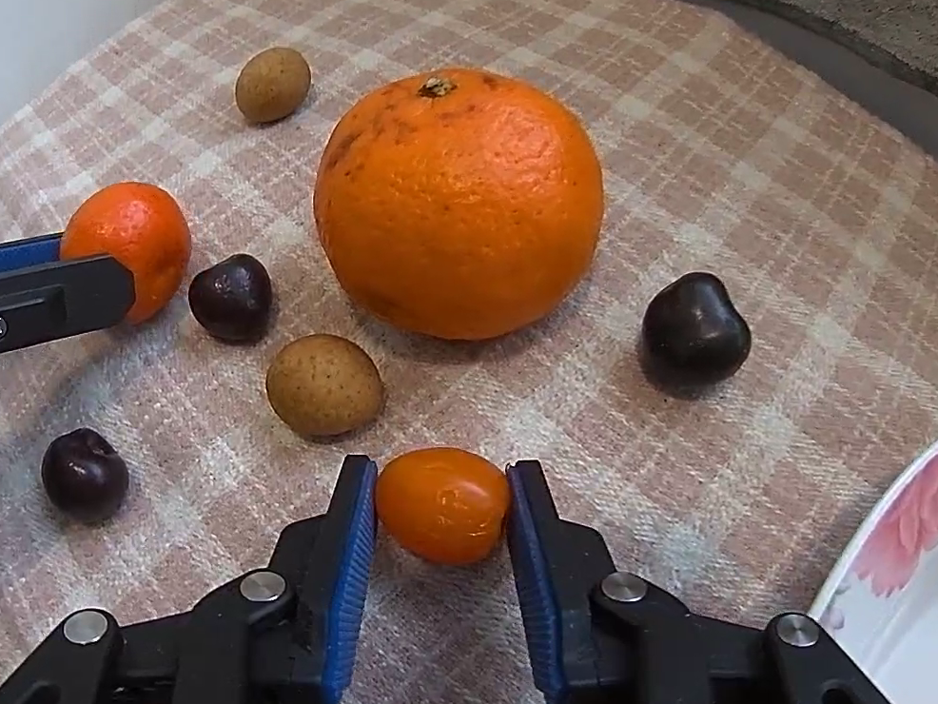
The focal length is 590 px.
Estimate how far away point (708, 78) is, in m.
0.196
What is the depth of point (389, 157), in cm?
12.2
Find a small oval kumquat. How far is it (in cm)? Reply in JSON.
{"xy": [443, 503], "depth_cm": 10.8}
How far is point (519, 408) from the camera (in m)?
0.143
